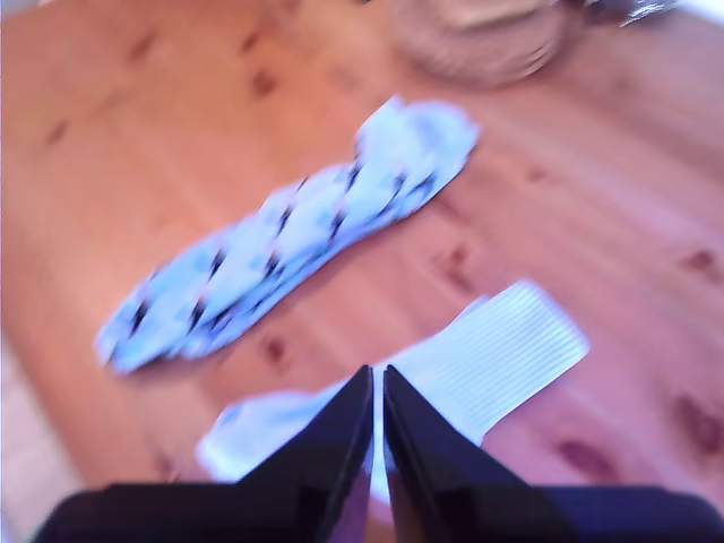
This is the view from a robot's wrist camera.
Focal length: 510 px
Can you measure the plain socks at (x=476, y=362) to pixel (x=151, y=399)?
about 21.9 centimeters
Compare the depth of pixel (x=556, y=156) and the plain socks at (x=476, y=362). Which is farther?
pixel (x=556, y=156)
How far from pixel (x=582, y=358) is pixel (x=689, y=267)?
about 12.4 centimeters
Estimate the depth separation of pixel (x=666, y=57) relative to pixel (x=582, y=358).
about 18.5 centimeters
